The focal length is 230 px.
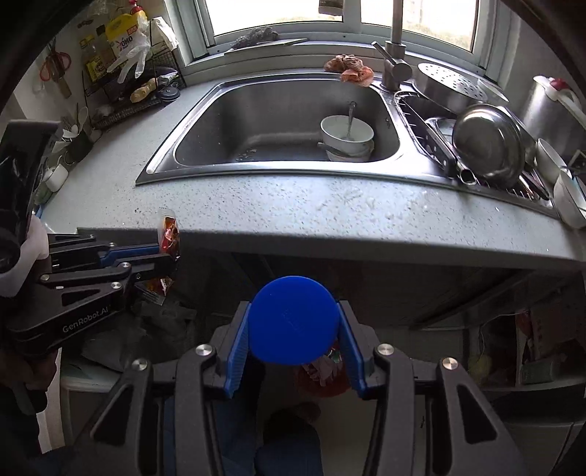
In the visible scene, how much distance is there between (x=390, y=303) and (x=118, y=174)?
2.273ft

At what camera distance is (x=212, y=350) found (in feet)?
0.239

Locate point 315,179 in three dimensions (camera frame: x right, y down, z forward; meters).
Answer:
(0.023, -0.081, 0.248)

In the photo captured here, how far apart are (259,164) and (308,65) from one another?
46.5cm

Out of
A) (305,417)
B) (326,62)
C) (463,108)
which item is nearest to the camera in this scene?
(463,108)

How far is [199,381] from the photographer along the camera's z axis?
5.7cm

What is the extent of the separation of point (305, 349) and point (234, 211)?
0.180 metres

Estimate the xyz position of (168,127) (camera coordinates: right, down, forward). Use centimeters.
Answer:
(-28.2, -27.0, 38.1)

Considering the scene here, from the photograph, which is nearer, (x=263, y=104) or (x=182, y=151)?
(x=182, y=151)

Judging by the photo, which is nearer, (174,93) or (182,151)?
(182,151)

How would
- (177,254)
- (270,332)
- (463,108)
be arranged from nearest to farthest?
1. (270,332)
2. (177,254)
3. (463,108)

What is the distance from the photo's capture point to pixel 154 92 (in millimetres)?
424

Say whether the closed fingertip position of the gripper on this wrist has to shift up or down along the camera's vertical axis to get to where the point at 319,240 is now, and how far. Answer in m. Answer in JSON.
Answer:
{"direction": "up", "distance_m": 0.045}

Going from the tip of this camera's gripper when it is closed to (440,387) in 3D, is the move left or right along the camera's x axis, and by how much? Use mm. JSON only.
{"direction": "right", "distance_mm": 48}

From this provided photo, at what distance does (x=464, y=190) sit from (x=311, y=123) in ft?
1.504

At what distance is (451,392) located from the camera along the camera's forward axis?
47 mm

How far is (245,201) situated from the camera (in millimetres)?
242

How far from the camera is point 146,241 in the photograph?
0.833 feet

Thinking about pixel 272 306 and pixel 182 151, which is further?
pixel 182 151

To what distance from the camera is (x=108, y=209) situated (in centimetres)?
27.7

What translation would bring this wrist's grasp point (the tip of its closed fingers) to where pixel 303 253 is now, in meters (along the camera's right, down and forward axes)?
(0.007, -0.032, 0.105)

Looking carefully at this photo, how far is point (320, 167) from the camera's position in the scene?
0.252 metres

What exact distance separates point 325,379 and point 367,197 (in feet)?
2.329

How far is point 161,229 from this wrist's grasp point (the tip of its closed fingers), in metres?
0.114

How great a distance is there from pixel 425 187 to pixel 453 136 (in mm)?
162

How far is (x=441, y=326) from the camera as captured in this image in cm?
75.4

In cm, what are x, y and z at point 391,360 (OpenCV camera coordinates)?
(3.4, 3.9, 6.7)
